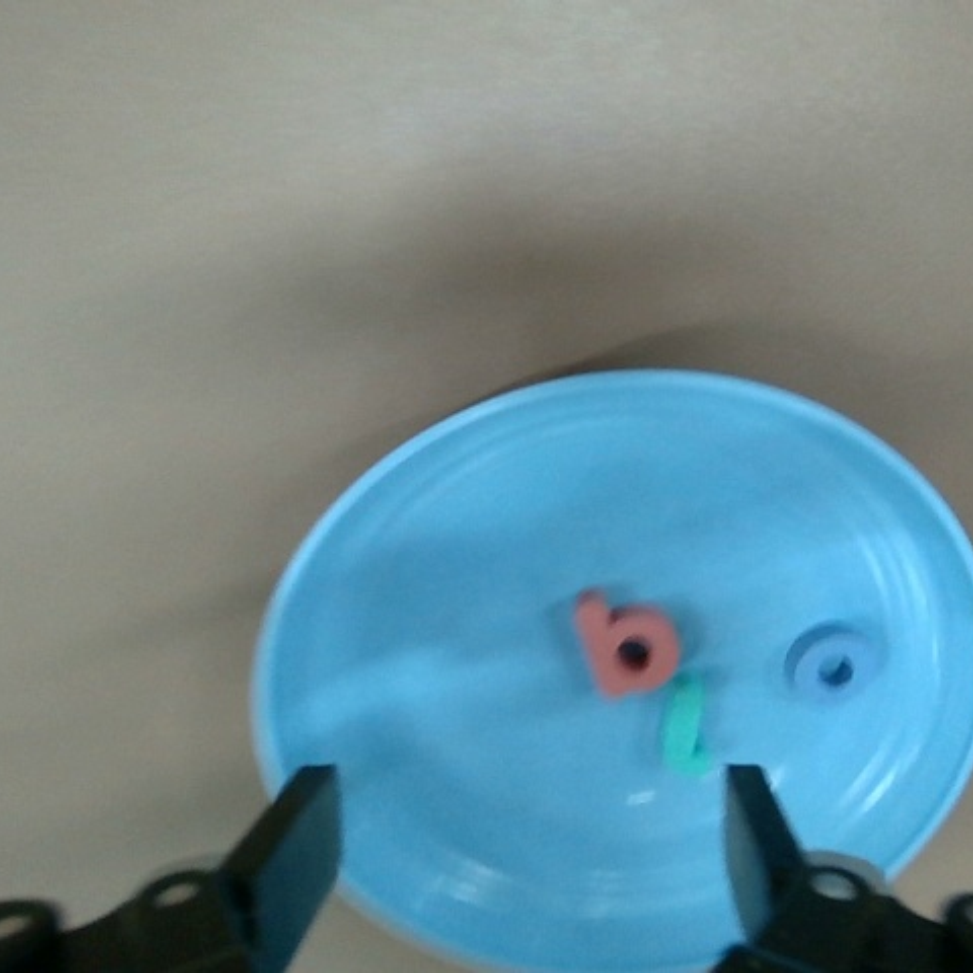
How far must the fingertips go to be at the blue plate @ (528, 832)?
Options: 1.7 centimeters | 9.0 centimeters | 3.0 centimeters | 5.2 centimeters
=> 9.0 centimeters
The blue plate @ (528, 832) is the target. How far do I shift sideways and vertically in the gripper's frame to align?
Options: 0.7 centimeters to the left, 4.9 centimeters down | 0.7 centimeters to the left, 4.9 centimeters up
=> 0.7 centimeters to the left, 4.9 centimeters down
